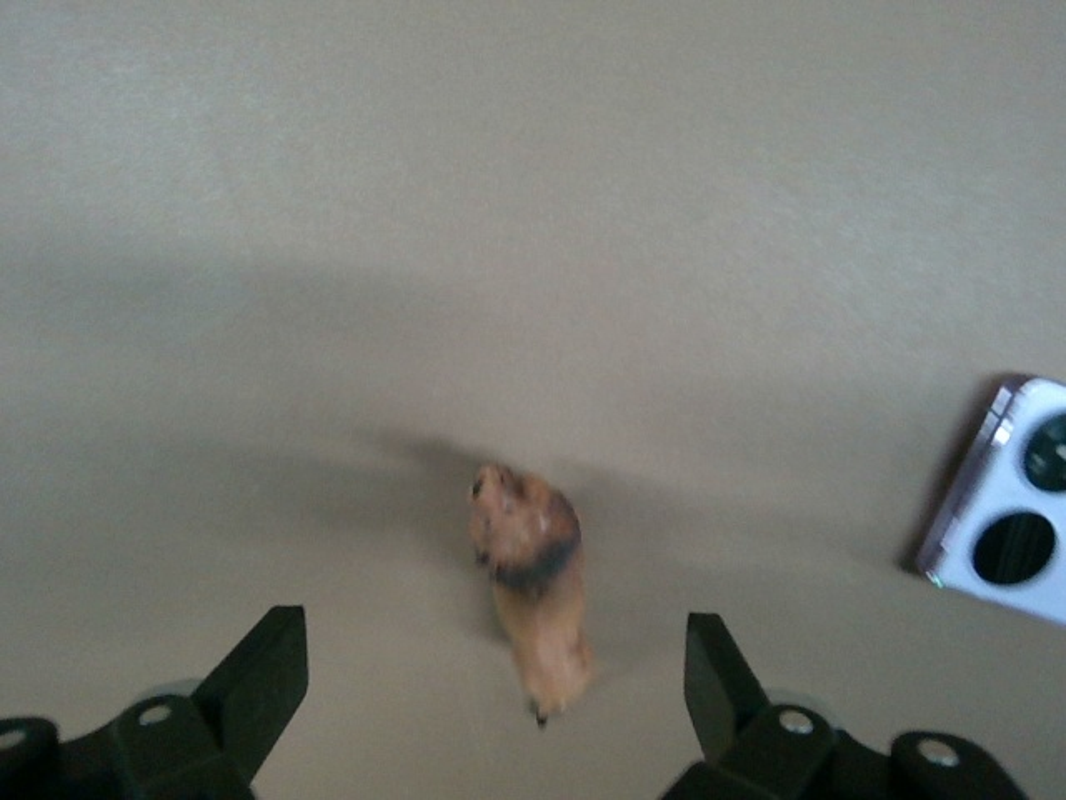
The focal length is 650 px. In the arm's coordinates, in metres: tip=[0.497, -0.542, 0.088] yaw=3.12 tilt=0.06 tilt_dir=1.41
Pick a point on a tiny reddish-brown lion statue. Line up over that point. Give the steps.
Tiny reddish-brown lion statue: pixel (533, 574)
Going straight down, the gripper lands at: (505, 592)
Gap right in the image ≈ 0.009 m
Gap up in the image ≈ 0.010 m
Image right, in the arm's axes = (cos(yaw), sin(yaw)) = (cos(3.12), sin(3.12)) = (-1.000, 0.022)
Image up, in the arm's axes = (-sin(yaw), cos(yaw)) = (-0.022, -1.000)
Move = gap right × image right + gap up × image up = 0.009 × (-1.000, 0.022) + 0.010 × (-0.022, -1.000) = (-0.009, -0.010) m
Target = tip + move = (0.497, -0.542) + (-0.009, -0.010) = (0.488, -0.552) m
Distance to move = √((-0.009)² + (-0.010)²) = 0.013 m
Lined up before the move (within 0.02 m)? 0.013 < 0.02, so yes
